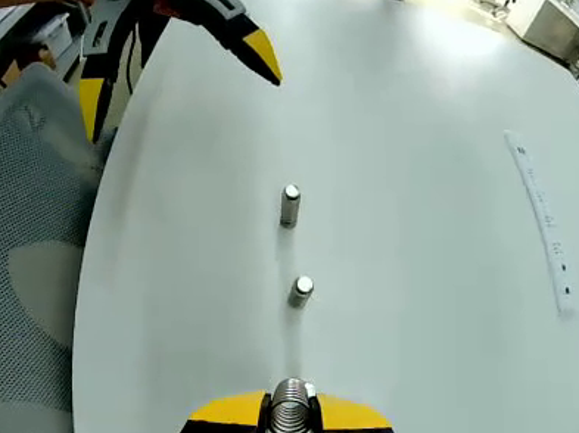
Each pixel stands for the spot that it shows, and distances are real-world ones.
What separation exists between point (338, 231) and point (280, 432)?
0.753 feet

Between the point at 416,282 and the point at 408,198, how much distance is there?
0.096m

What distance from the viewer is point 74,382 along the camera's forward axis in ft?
0.706

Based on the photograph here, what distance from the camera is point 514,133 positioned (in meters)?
0.418

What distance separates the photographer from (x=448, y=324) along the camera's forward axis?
271 mm

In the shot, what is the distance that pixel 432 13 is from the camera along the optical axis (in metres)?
0.595

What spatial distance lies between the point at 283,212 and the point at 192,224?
0.302 ft

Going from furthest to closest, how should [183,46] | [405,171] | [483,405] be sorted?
[183,46] > [405,171] > [483,405]

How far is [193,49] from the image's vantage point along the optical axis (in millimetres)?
435

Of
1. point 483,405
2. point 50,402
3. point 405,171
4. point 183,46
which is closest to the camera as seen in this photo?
point 50,402

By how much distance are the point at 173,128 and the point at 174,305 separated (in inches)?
8.40

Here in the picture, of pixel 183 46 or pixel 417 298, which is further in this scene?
pixel 183 46

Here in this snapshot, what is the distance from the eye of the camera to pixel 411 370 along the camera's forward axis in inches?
9.81

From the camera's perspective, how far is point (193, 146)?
0.342 metres

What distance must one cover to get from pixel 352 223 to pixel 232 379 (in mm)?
189

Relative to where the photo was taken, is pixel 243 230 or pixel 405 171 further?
pixel 405 171

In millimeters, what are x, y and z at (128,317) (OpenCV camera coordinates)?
(-149, 91, 252)

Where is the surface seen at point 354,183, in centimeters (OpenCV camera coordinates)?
(7.0, -3.7, 33.5)

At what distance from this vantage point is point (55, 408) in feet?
0.654

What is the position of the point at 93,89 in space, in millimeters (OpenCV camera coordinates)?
(-137, -94, 177)

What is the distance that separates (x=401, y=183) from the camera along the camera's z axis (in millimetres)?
341

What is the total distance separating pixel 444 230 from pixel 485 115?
26.1 cm

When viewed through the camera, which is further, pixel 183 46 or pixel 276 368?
pixel 183 46
